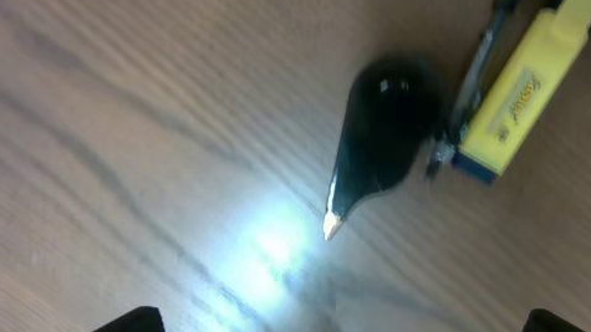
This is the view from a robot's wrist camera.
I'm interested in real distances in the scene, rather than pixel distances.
### How far is it from the spot at column 505, row 67 over to the spot at column 428, row 82? No need to be exact.
0.04 metres

### Camera distance of the spot at column 346, row 167? No need to be exact.
0.20 metres

### Compute the depth of the spot at column 428, row 82 in camera coordinates. No need to be exact.
0.19 metres

### Which object, the spot at column 208, row 327 or the spot at column 464, row 240, has more distance to the camera?
the spot at column 208, row 327

